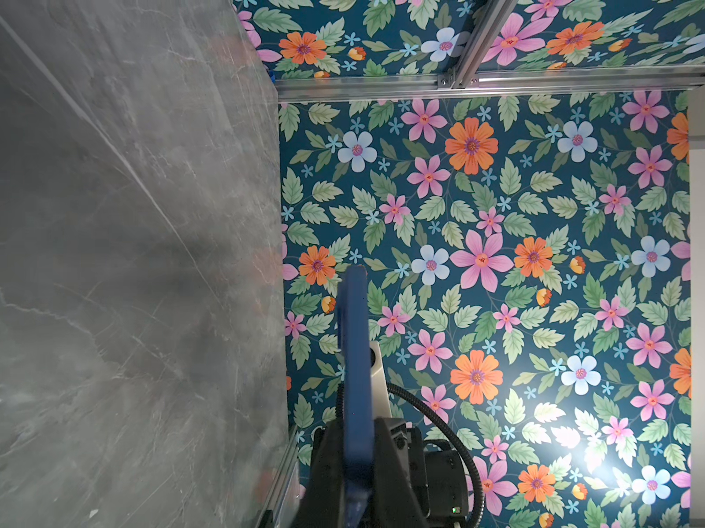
What is the depth value of the surface at (436,229)?
A: 26.2 inches B: 51.1 inches
A
what depth is the surface at (472,45) at
A: 40.9 inches B: 19.5 inches
B
What is the distance between the camera and the surface at (440,102)?
A: 3.8 inches B: 25.7 inches C: 7.2 inches D: 13.6 inches
B
